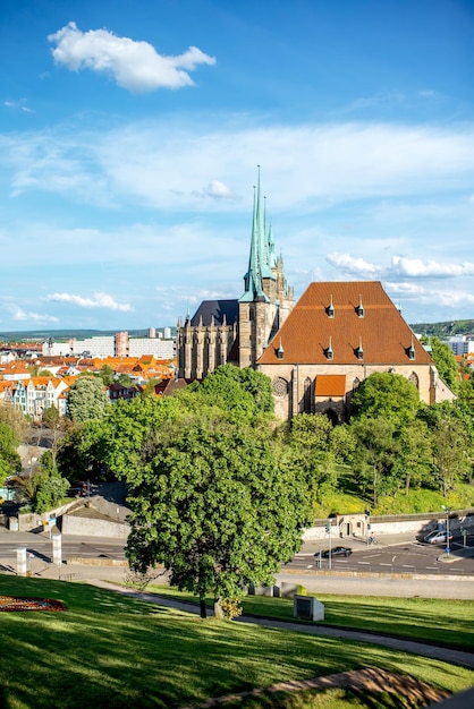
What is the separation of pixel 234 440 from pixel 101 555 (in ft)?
74.5

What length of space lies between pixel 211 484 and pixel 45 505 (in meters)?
34.9

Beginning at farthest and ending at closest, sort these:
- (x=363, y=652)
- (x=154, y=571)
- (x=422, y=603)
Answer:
(x=154, y=571)
(x=422, y=603)
(x=363, y=652)

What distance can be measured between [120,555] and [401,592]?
719 inches

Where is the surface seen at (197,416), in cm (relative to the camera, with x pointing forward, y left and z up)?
(6131, 294, -464)

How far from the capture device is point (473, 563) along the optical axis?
4928 centimetres

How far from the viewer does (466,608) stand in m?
35.9

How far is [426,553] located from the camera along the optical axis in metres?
52.6

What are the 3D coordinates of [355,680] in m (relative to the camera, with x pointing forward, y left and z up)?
(18.19, -2.64, -7.26)

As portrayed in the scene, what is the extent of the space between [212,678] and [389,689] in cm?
412

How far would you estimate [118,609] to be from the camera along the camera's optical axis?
99.7ft

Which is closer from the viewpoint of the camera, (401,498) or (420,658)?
(420,658)

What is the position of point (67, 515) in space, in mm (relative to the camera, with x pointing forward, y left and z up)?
(57938, 12032, -11469)

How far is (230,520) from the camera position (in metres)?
28.4

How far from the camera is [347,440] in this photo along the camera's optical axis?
6462 centimetres

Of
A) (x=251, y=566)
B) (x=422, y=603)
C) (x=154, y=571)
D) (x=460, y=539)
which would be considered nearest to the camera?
(x=251, y=566)

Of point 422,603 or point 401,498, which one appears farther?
point 401,498

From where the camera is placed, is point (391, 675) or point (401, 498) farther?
point (401, 498)

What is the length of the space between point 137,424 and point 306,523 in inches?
1283

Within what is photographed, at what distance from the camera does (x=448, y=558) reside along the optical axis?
50469 mm

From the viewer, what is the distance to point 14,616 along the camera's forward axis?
22953 mm

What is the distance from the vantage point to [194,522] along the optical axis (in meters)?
28.3

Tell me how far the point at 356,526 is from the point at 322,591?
1720 centimetres
